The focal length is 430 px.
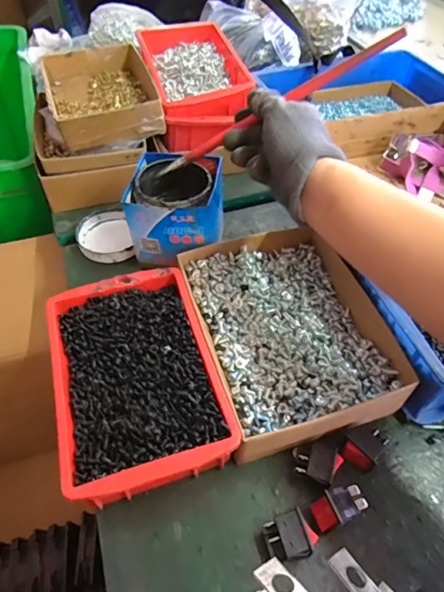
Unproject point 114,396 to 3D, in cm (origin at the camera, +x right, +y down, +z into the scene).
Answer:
(-9.0, 8.4, 35.6)

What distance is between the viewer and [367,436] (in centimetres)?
36.2

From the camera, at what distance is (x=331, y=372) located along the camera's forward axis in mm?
394

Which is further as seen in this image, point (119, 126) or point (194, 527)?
point (119, 126)

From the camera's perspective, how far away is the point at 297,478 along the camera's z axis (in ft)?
1.181

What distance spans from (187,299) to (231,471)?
15.8 centimetres

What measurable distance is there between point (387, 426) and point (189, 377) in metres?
0.189

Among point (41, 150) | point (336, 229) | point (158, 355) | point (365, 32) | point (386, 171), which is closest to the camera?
point (336, 229)

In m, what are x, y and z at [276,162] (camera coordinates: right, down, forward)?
(0.045, -0.108, 0.345)

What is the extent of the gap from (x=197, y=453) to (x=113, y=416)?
7.8 cm

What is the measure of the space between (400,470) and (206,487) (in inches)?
6.55

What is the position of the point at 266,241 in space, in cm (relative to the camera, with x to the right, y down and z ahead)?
(5.0, -6.1, 47.5)

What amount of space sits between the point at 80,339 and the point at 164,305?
8.3 centimetres

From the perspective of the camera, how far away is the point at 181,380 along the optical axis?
1.170 ft

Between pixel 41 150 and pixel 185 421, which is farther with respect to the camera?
pixel 41 150

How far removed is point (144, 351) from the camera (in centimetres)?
38.5

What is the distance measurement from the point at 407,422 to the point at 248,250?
23.2 centimetres

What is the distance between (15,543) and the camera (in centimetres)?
62.2

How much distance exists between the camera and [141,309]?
40.4 cm

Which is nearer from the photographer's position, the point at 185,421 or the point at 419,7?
the point at 185,421

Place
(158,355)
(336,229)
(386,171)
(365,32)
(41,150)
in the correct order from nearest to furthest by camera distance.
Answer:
(336,229), (158,355), (386,171), (41,150), (365,32)

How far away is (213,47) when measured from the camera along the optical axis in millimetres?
656

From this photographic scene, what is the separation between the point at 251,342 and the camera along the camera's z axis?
1.348 ft
